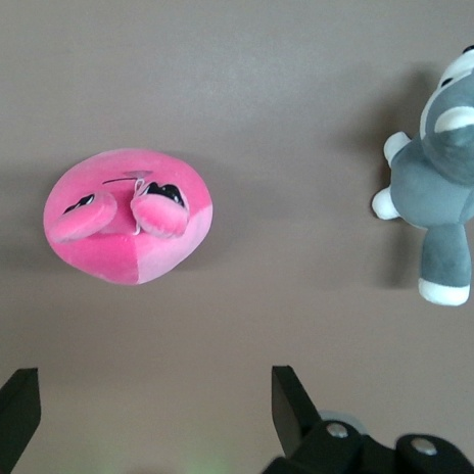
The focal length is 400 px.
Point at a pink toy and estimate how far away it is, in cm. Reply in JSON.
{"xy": [129, 212], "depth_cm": 36.0}
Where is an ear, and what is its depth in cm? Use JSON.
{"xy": [83, 219], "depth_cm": 31.4}
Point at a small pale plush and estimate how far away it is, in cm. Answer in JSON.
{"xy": [446, 168], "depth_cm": 40.0}
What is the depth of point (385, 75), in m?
0.482
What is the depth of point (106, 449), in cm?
61.5
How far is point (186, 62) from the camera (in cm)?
47.2
